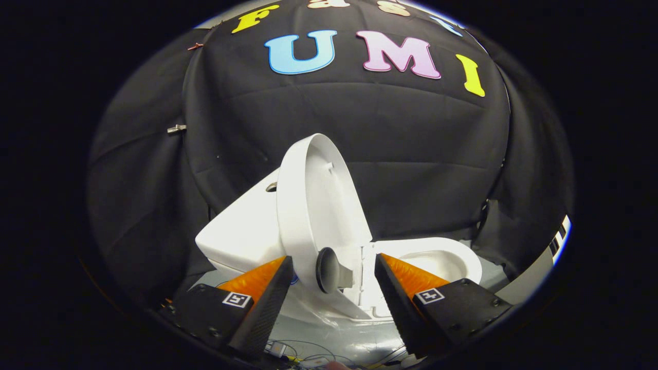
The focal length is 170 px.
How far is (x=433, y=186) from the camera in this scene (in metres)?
0.751

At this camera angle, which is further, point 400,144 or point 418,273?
point 400,144

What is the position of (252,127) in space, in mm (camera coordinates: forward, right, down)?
(651, -376, -315)

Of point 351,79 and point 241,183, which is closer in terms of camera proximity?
point 351,79

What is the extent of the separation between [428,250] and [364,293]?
295 mm

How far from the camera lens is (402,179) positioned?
0.739 meters

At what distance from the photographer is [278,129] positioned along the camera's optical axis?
657 millimetres

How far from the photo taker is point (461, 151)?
644mm

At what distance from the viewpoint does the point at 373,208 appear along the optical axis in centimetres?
82.4

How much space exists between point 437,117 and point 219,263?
0.897 m

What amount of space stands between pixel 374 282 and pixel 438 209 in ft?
2.289

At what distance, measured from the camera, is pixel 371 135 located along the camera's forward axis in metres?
0.652

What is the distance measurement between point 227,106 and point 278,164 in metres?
0.451

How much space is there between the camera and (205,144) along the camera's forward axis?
65.5 cm

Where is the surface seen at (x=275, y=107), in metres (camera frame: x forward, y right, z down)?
(0.603, -0.252, -0.396)

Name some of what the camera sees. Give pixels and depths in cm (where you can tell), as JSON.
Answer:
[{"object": "bowl", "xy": [442, 257], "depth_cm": 46.1}, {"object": "dark round knob", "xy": [327, 270]}, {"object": "toilet lid", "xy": [321, 205]}, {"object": "tank", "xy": [241, 231]}]

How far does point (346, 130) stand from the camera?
649 mm

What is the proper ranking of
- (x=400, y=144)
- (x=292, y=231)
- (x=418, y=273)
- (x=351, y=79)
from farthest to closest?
(x=400, y=144)
(x=351, y=79)
(x=292, y=231)
(x=418, y=273)
